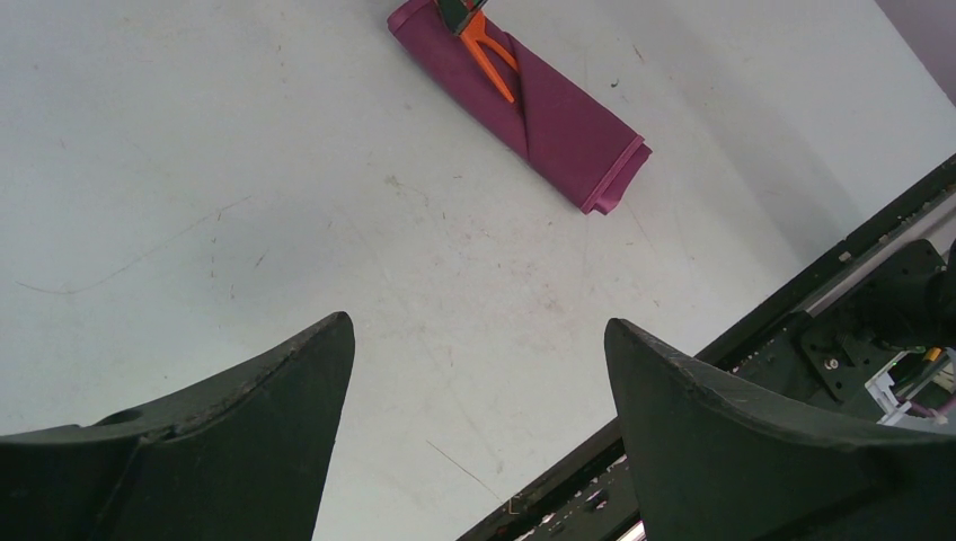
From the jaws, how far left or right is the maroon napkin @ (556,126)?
Right by 0.069 metres
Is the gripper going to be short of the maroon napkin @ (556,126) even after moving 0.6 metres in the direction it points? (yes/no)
No
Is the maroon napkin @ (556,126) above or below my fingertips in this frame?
Above
